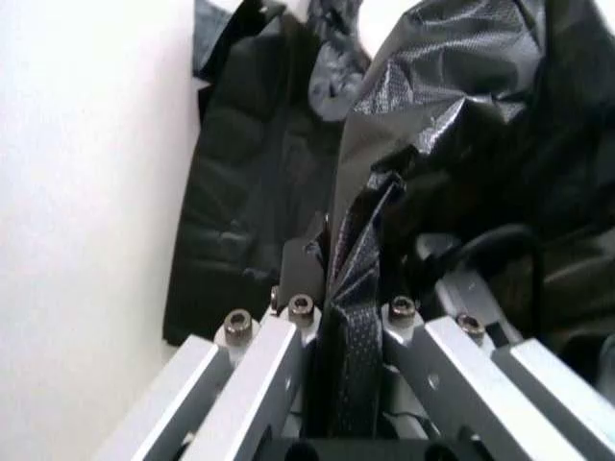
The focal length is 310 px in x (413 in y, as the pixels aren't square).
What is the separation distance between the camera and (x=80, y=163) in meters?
0.337

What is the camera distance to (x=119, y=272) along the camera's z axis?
1.240 feet

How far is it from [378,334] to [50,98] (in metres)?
0.381

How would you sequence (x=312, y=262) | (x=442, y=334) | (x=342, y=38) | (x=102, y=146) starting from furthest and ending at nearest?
(x=342, y=38) → (x=102, y=146) → (x=312, y=262) → (x=442, y=334)

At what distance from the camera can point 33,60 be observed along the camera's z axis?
11.93 inches

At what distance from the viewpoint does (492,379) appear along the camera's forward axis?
2.62 inches

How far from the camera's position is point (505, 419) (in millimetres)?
59

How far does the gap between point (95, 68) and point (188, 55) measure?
0.097 m

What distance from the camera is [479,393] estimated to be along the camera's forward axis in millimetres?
64

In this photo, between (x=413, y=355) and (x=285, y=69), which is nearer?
(x=413, y=355)

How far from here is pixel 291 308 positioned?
9.6 centimetres

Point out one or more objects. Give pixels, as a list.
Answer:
- garbage bag [461,107]

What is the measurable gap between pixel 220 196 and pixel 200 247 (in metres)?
0.053

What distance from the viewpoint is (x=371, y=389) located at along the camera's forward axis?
0.090 meters

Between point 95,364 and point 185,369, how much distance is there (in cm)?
40.2

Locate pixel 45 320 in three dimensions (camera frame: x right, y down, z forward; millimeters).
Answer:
(-297, 76, 352)

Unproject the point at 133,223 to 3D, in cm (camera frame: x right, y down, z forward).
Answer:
(-20.9, -0.8, 37.4)
